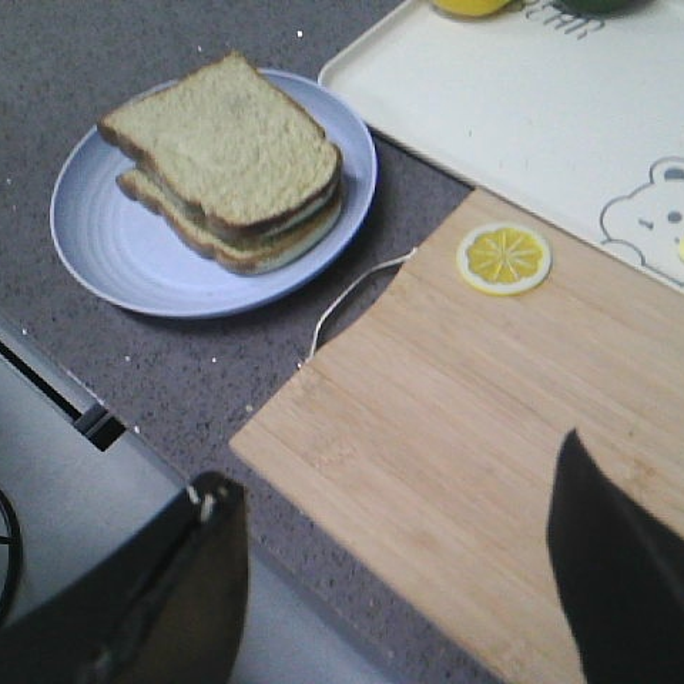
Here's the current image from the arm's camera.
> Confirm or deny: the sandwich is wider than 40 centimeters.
nope
